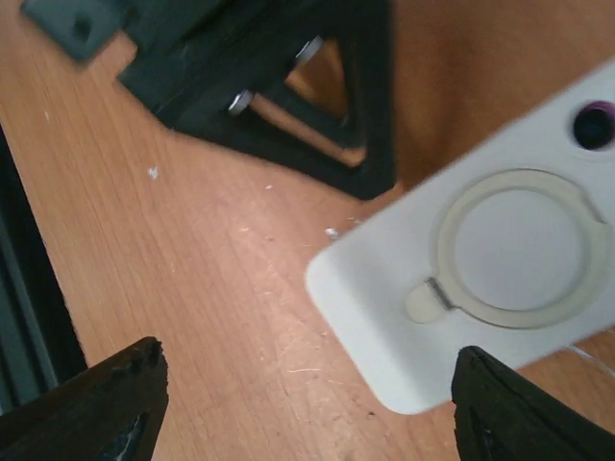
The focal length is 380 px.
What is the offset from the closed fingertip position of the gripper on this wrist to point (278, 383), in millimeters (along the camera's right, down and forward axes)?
(-15, 42, 85)

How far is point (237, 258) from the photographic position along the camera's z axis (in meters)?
0.189

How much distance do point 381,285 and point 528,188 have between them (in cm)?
6.3

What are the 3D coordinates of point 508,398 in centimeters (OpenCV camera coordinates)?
(4.0, 3.3, 7.3)

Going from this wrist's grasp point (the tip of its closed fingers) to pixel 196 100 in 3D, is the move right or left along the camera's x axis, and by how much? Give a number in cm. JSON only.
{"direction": "left", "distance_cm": 2.9}

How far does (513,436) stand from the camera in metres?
0.072

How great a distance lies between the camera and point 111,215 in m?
0.218

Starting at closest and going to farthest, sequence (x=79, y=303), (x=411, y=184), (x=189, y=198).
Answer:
(x=411, y=184) < (x=189, y=198) < (x=79, y=303)

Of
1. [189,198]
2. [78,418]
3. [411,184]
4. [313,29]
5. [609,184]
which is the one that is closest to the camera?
[78,418]

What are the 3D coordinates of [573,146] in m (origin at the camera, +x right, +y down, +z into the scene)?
(0.089, -0.028, 0.125)

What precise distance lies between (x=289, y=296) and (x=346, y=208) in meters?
0.049

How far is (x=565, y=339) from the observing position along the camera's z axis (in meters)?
0.129

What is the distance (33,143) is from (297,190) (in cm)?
19.1

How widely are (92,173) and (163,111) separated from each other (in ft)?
0.525

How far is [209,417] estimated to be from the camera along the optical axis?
0.194 metres

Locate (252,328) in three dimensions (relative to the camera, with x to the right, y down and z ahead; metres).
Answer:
(-0.027, 0.049, 0.186)

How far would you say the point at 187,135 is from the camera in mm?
103

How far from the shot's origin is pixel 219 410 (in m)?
0.192

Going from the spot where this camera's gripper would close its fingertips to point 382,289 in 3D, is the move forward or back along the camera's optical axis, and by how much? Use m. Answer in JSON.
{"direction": "forward", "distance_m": 0.053}

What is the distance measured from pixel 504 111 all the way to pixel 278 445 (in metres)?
0.180

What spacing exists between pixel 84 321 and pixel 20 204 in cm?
9.5

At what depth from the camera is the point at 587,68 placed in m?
0.137

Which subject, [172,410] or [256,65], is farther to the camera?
[172,410]

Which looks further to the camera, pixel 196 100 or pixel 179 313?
pixel 179 313

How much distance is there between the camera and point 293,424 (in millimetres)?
178

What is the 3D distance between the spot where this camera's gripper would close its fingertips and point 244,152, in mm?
62
